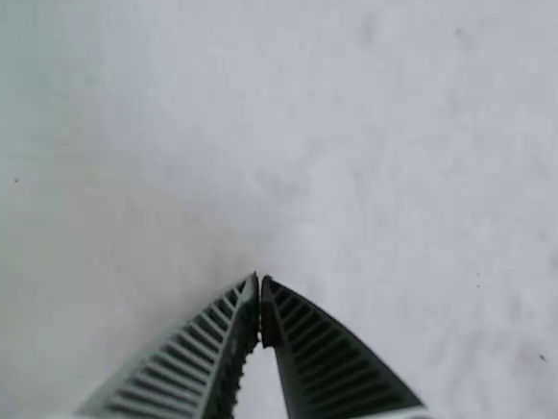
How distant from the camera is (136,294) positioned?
0.15 metres

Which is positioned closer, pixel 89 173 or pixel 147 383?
pixel 147 383

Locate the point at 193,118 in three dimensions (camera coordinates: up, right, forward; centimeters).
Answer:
(3.0, -2.8, 14.5)

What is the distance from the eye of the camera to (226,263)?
0.473 ft

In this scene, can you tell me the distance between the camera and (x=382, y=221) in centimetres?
14.1

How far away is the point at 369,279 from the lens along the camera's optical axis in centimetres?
14.2

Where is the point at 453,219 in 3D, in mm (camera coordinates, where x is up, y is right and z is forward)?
(-3, 57, 140)

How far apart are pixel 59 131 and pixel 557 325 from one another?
175 millimetres

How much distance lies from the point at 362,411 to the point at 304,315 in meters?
0.03

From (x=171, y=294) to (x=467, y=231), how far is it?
0.10m

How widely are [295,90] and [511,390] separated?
4.71 inches

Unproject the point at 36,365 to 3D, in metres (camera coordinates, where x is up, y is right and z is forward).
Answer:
(-0.053, -0.082, 0.148)

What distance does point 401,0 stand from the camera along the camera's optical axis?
14.1cm

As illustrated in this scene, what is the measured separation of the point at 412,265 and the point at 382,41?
73 millimetres

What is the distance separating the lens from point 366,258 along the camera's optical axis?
0.14 m

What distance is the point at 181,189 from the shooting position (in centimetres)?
14.5

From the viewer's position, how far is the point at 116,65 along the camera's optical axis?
0.15 meters

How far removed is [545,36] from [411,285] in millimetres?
91

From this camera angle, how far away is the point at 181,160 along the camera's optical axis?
145mm

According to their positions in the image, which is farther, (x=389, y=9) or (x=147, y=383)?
(x=389, y=9)

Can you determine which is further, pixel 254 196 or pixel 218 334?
pixel 254 196
